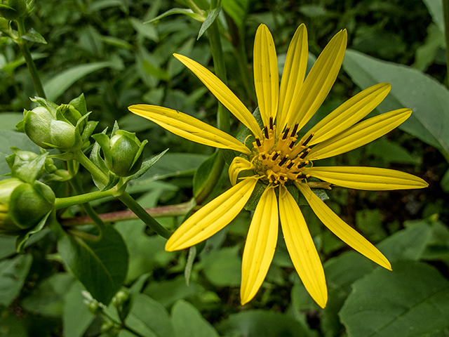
<question>Along whichever side is longest, how long is the yellow ray floret at (366, 177)?</question>
<answer>0.030 meters.</answer>
<question>Along whichever side is longest, how long is the cluster of flower buds at (58, 125)?</question>
<answer>0.016 meters.</answer>
<question>Along whichever side is longest, how long is the yellow petal at (302, 248)?</question>
<answer>0.029 meters.</answer>
<question>Estimate the yellow petal at (302, 248)'s real width, not how big it looks in the image.</question>
<answer>0.006 meters wide.</answer>
<question>Is the green leaf at (97, 262) small enough across to fit a 0.047 meters opening? Answer yes or no.</question>
<answer>Yes</answer>
